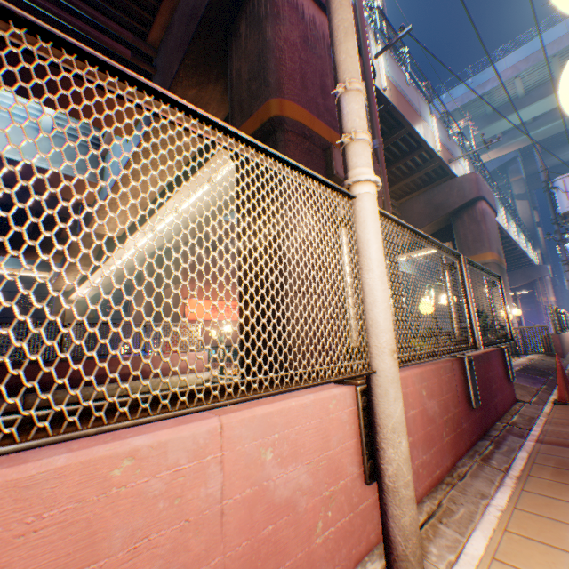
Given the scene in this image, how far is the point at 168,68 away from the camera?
6.69 metres

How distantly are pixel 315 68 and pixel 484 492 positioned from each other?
255 inches

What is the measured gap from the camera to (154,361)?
11141mm

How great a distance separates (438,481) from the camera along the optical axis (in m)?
2.49

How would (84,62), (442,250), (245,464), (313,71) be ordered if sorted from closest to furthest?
(84,62), (245,464), (442,250), (313,71)

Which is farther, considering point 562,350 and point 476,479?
point 562,350

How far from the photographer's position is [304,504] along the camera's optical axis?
56.9 inches

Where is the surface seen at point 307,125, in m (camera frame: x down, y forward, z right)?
(-2.63, 4.71, 0.38)

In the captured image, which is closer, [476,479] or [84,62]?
[84,62]

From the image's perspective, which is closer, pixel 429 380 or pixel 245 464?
pixel 245 464

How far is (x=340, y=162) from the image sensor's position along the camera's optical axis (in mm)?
5004

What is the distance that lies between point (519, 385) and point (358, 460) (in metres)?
6.37

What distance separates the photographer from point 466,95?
29.5 m

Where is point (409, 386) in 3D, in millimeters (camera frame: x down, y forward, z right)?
(875, 2445, 1074)

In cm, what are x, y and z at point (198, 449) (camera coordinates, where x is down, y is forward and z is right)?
(66, 113, -34)

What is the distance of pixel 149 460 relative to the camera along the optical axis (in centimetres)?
101

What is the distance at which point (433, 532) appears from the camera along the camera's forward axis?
1877mm

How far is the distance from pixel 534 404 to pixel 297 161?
227 inches

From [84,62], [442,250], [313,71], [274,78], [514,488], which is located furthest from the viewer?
[313,71]

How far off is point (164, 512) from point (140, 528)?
3.1 inches

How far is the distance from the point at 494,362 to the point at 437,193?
530 inches

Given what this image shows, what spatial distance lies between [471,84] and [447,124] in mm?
22084

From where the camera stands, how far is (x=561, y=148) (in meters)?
39.1
